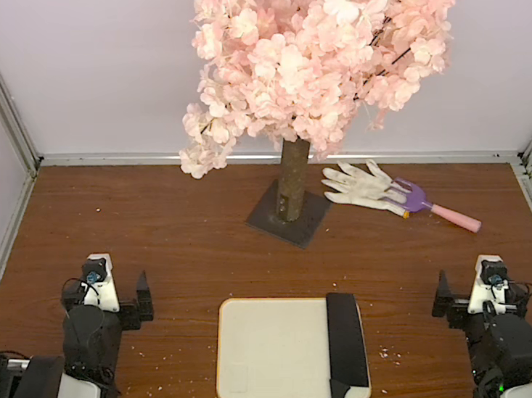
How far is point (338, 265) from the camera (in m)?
1.042
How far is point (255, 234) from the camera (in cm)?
110.7
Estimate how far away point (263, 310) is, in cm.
98.2
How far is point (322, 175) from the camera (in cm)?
119.5
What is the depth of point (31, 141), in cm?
125.0
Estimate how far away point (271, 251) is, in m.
1.082
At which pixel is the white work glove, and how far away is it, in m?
(345, 182), 1.187 m
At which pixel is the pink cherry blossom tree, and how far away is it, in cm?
(305, 30), 61.7 cm
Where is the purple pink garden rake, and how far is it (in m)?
(416, 201), 1.136 m
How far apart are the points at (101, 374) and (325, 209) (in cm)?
60.1
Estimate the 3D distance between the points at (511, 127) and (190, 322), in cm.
84.6
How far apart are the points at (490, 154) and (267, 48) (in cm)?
88.4
